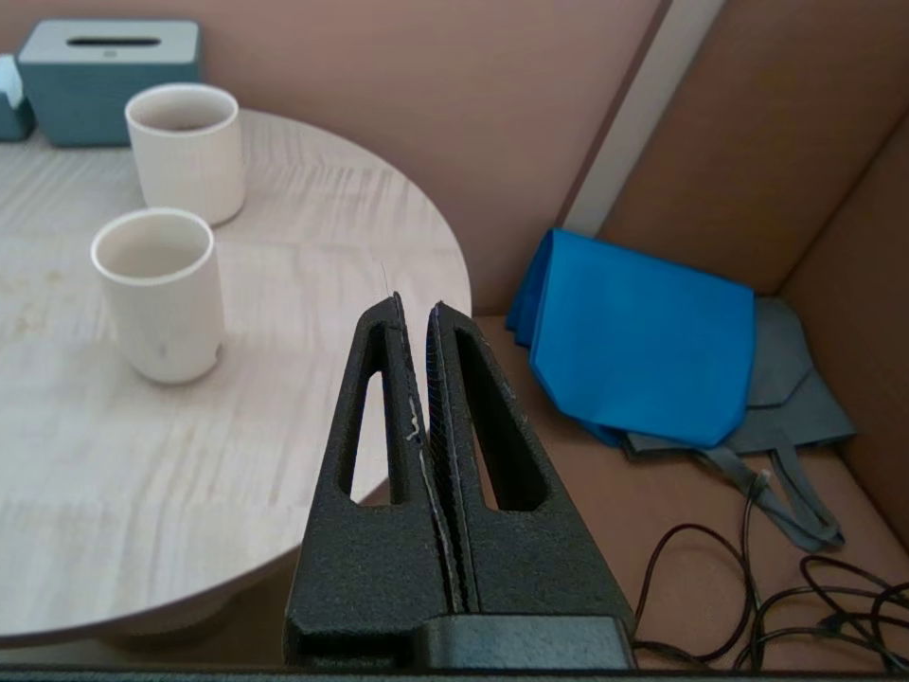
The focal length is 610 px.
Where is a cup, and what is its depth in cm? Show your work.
Pixel: (202, 190)
Edge pixels: (135, 160), (241, 149)
Span in pixels = √((241 − 135)² + (160 − 149)²) = 107 px
True span ≈ 9.0 cm
Depth = focal length × true span / span in pixels = 610 × 9.0 / 107 = 51.3 cm
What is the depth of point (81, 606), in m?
0.320
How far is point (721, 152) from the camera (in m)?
0.735
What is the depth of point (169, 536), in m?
0.350
